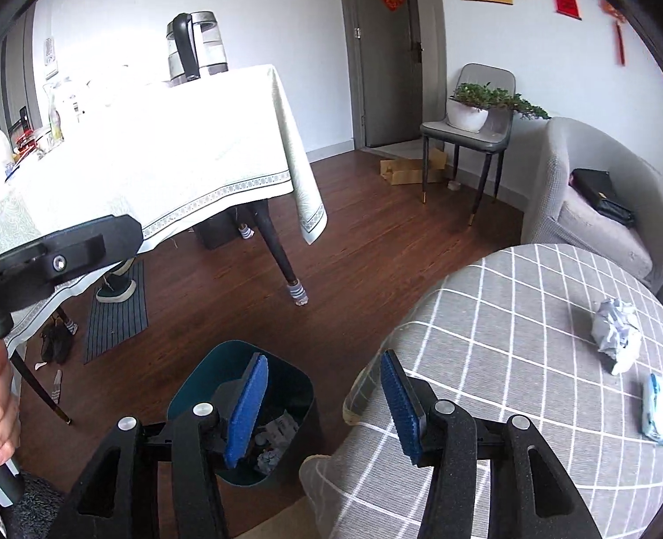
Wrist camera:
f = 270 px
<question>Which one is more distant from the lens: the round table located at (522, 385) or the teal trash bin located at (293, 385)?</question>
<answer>The teal trash bin</answer>
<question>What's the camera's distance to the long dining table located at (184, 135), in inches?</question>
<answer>15.6 in</answer>
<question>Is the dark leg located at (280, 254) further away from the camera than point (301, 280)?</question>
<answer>No</answer>
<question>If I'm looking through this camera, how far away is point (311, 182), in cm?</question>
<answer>58.2 cm</answer>
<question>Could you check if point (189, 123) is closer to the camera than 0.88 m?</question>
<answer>Yes</answer>
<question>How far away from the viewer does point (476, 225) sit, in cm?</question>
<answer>121.2 cm</answer>
